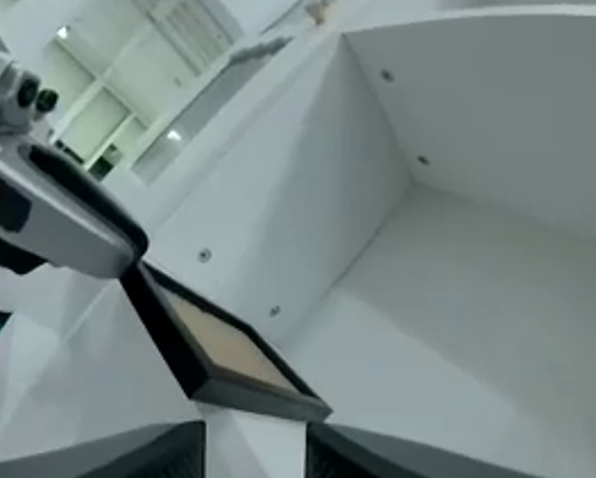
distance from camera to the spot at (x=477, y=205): 41.6 cm.
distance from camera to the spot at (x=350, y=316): 41.9 cm.
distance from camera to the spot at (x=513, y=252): 35.7 cm.
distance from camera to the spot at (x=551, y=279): 31.7 cm.
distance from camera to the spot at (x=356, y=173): 41.7 cm.
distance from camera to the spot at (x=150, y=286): 17.0 cm.
